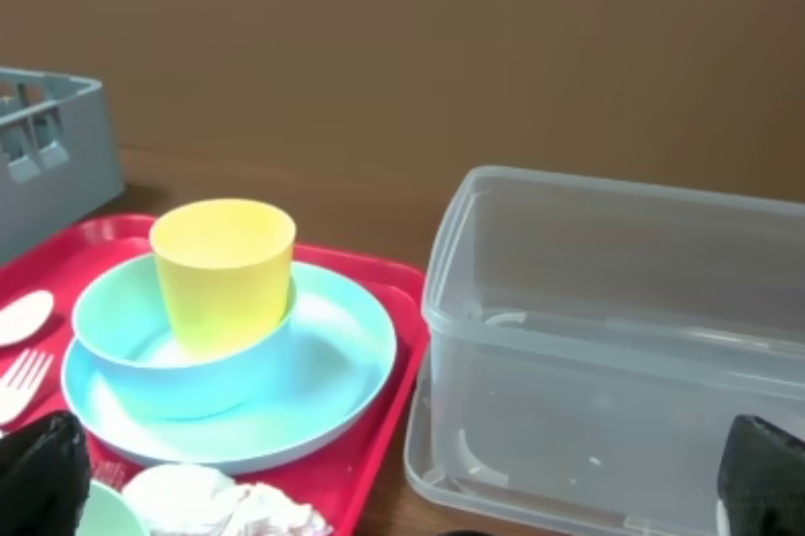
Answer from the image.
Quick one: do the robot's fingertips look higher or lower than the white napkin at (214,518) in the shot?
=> Higher.
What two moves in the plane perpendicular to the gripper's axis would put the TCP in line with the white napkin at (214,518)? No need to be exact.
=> Left: 3 in, then down: 6 in.
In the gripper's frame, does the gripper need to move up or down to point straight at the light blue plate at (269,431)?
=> Down.
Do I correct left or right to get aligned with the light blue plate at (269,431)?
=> Left.
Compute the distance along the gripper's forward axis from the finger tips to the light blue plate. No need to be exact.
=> About 7 in.
